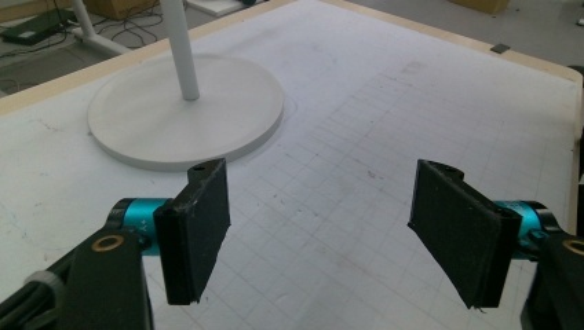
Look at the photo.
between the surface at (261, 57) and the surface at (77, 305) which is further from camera the surface at (261, 57)
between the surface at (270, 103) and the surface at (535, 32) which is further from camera the surface at (535, 32)
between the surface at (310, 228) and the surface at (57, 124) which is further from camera the surface at (57, 124)
